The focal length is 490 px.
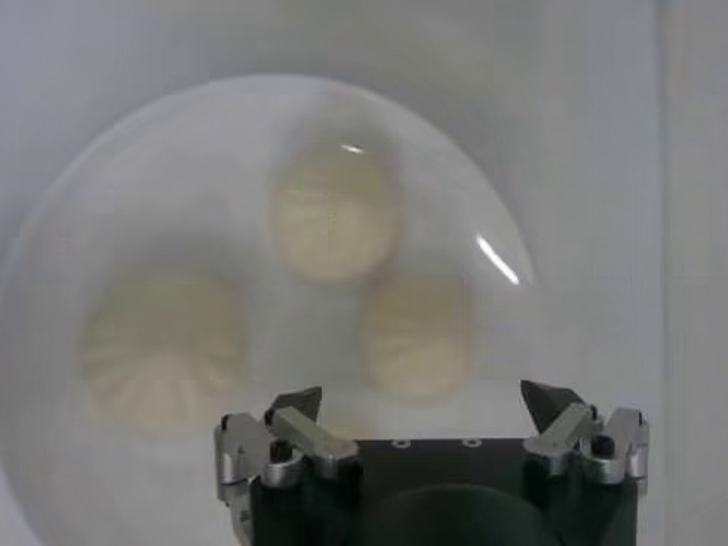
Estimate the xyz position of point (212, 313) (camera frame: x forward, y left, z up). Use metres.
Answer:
(0.278, 0.083, -0.023)

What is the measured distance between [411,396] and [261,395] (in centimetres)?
9.5

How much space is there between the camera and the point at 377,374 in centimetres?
31.0

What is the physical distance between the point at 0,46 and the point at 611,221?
414mm

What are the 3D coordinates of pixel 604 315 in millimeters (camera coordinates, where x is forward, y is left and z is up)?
(379, -194, -34)

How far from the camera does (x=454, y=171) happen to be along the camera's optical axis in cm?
32.2

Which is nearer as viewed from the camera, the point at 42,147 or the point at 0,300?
the point at 0,300

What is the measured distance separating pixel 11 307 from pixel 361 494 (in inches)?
7.56

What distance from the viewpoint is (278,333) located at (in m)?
0.29

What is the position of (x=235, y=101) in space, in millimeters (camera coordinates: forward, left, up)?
(275, 70, 94)

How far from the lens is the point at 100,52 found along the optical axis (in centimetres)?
27.7

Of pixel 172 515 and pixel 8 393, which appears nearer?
pixel 8 393

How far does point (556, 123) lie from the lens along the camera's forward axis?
37.8cm

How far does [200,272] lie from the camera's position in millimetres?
278

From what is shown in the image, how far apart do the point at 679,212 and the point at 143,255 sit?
0.43 meters

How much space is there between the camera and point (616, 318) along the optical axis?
1.256ft

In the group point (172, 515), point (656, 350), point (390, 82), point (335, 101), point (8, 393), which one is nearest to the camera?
point (8, 393)

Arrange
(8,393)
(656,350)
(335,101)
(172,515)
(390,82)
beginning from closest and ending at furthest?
(8,393), (172,515), (335,101), (390,82), (656,350)

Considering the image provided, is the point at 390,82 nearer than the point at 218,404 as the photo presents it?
No

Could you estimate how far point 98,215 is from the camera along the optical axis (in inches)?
9.99

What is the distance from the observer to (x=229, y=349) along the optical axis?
27.9 cm

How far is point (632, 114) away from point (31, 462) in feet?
1.57

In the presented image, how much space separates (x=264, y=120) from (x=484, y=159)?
0.523 feet
